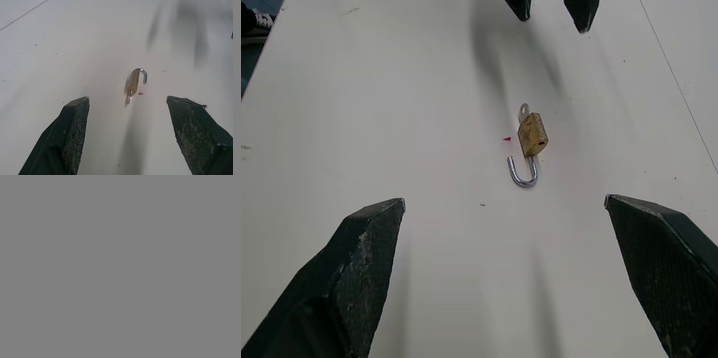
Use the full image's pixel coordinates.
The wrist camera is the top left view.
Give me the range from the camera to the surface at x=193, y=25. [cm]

28.0 cm, roughly.

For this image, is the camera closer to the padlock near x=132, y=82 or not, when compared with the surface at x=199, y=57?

yes

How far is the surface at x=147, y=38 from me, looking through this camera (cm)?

24.1 cm from the camera.

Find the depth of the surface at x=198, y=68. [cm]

Close to 21.4 cm.

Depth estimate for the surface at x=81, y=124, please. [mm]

Looks like 82 mm.

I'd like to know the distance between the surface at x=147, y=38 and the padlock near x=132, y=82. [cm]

That's roughly 10.7 cm.

